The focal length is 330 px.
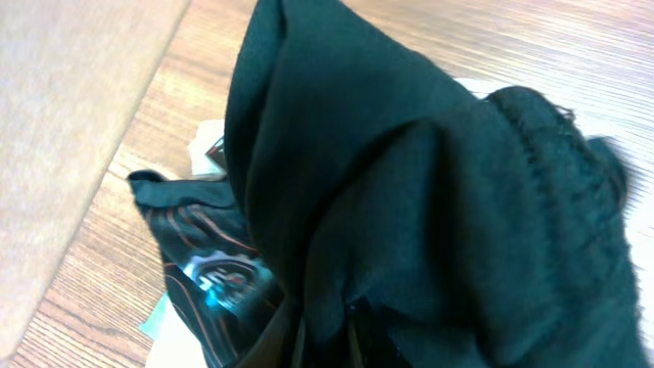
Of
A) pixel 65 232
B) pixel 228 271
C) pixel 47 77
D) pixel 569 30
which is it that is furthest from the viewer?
pixel 65 232

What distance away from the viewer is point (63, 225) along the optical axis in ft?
1.12

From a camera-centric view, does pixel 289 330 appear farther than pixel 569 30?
No

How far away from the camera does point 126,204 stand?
34.3 centimetres

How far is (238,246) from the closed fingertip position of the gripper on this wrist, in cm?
5.5

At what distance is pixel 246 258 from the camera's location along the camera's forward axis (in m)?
0.13

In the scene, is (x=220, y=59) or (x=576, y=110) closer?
(x=576, y=110)

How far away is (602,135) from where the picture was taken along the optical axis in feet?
0.93

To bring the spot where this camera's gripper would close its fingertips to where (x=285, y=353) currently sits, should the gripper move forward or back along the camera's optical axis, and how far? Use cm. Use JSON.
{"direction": "back", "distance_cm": 3.6}

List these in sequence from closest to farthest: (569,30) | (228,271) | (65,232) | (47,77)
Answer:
(228,271), (47,77), (569,30), (65,232)

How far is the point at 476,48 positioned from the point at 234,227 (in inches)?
11.30

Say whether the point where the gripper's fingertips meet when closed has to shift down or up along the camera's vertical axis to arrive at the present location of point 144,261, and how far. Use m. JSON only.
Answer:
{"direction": "down", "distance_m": 0.043}

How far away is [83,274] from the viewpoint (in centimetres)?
33.9

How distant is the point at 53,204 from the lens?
32.6cm

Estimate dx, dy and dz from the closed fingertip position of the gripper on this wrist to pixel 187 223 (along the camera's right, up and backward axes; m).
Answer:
(-0.059, 0.017, -0.045)

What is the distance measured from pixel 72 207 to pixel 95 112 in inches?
4.05

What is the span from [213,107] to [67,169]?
15.2 centimetres

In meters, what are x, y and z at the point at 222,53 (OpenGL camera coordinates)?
(-0.112, 0.138, -0.348)

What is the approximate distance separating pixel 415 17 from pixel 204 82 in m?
0.22

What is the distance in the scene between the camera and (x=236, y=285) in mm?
132

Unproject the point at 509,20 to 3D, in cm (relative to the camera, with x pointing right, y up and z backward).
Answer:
(17.0, 15.4, -30.8)

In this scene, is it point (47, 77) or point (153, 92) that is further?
point (153, 92)

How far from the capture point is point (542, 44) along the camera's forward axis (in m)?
0.30

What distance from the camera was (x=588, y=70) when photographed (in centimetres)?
29.3

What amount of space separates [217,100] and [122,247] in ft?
0.59

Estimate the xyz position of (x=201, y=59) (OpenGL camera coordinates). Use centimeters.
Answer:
(-13.4, 13.3, -35.1)

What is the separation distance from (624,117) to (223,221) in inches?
13.41
